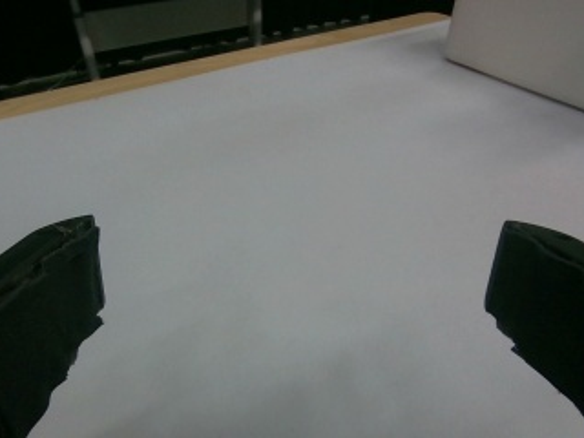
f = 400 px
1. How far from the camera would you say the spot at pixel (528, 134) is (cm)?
Its depth is about 35.3 cm.
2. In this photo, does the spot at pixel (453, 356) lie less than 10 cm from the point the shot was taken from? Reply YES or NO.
NO
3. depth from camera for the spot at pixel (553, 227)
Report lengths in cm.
26.2 cm, roughly.
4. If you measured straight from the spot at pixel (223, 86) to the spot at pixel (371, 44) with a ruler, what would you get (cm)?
They're about 22.1 cm apart.
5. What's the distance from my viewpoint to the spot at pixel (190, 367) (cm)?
It's about 17.5 cm away.
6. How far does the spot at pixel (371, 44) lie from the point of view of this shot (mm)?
The depth is 514 mm.
